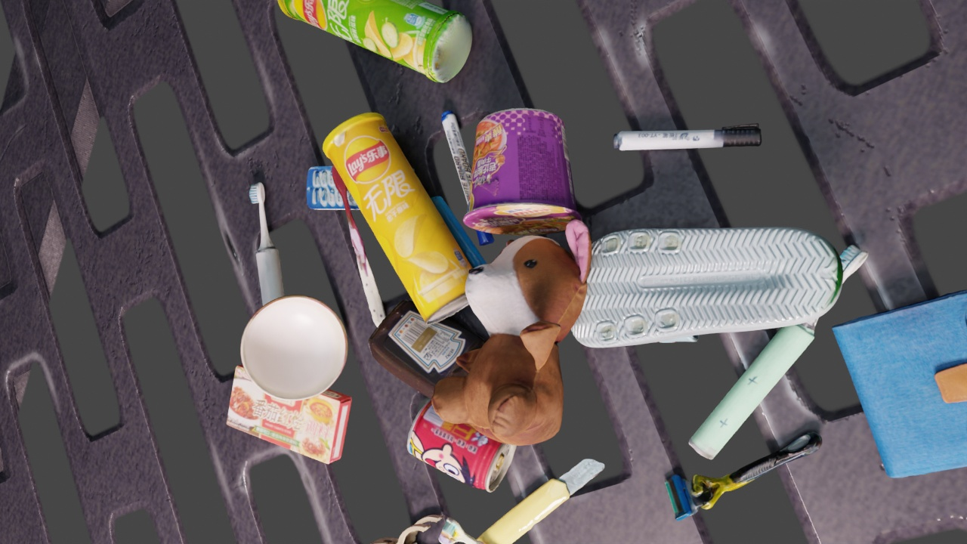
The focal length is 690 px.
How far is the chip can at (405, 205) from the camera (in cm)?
69.8
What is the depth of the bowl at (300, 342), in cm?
76.8
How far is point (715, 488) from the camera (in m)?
0.604
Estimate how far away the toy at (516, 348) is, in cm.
61.4
